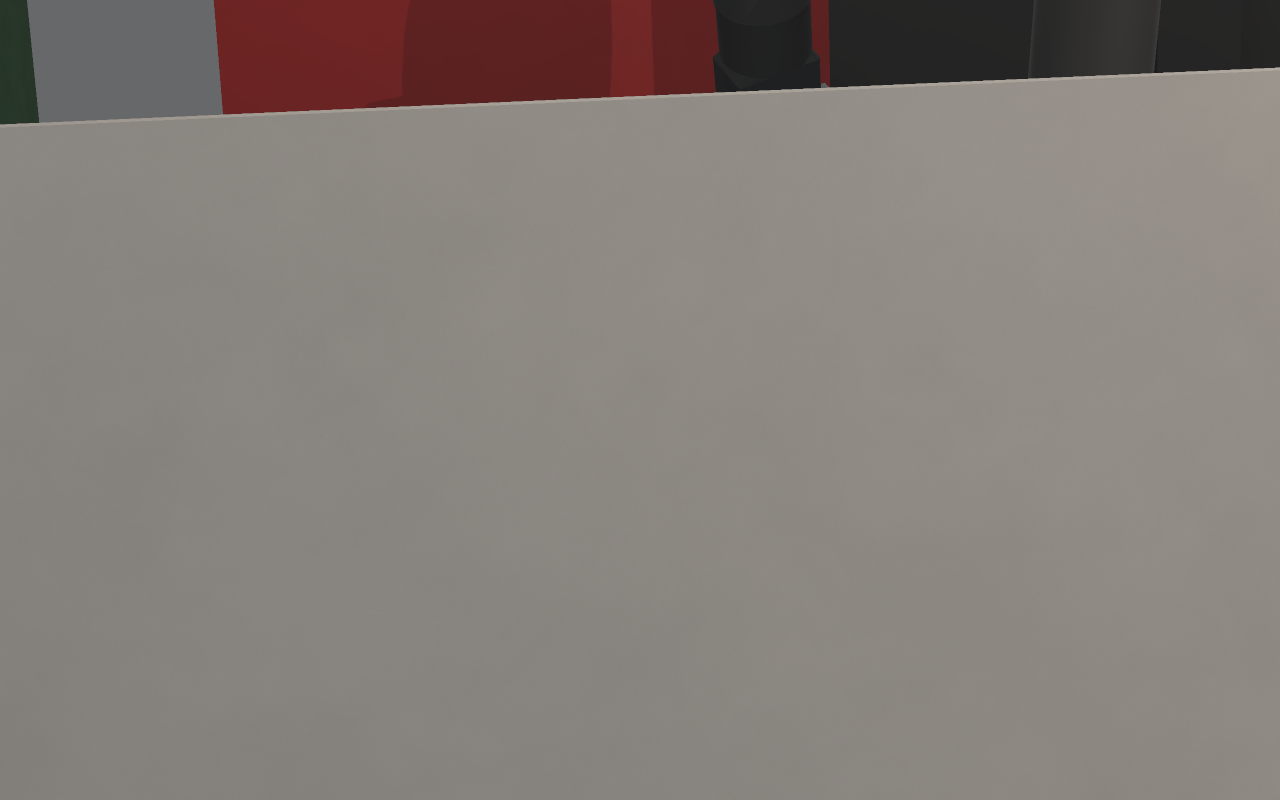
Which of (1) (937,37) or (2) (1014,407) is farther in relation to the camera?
(1) (937,37)

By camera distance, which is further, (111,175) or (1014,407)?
(1014,407)

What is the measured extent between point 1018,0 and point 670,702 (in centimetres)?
87.9

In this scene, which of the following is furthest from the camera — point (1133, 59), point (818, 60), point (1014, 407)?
point (818, 60)

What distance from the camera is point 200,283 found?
0.587 metres

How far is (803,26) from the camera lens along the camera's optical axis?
1306 millimetres

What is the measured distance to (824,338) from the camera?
2.007ft

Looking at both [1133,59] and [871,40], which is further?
[871,40]

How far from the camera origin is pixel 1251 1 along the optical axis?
133.6 cm

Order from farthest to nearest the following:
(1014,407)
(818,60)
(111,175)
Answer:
(818,60) → (1014,407) → (111,175)

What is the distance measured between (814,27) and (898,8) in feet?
0.773

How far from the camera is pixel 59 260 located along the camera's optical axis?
1.907 ft

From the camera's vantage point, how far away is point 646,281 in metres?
0.602

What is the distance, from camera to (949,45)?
4.578 feet

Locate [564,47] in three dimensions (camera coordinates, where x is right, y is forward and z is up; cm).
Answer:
(-6.3, 161.0, 29.4)

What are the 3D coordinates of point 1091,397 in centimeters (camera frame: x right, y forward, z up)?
(14.6, 62.5, 0.1)

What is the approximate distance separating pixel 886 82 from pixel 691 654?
86.2 centimetres

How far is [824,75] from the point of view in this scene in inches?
64.50

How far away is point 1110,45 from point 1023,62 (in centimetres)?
32.2

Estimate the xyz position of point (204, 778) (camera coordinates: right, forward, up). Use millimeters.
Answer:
(-140, 618, -121)

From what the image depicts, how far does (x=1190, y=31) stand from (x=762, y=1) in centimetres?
30.3

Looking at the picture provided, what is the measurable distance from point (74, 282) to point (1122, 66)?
673mm

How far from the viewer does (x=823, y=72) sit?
1638 mm
